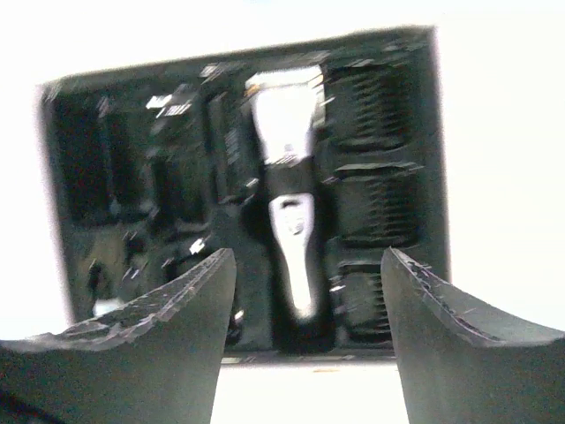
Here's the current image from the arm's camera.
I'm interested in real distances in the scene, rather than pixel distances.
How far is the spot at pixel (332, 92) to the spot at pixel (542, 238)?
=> 18.3 centimeters
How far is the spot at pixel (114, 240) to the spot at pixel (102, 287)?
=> 3.5 centimeters
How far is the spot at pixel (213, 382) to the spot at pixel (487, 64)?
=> 26.2 centimeters
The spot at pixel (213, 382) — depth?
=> 11.8 centimeters
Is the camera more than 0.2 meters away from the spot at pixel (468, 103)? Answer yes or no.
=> Yes
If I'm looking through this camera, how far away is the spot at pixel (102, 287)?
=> 27.2 centimeters
